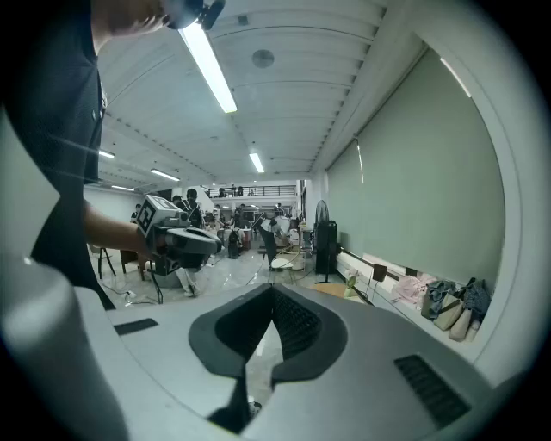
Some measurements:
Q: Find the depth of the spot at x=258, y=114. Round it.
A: 191 centimeters.
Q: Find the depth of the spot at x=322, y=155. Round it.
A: 314 centimeters.
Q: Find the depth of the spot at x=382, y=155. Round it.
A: 135 centimeters.
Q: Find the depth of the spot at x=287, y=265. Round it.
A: 186 centimeters.
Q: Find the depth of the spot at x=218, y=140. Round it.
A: 259 centimeters.
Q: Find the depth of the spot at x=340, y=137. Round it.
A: 212 centimeters.
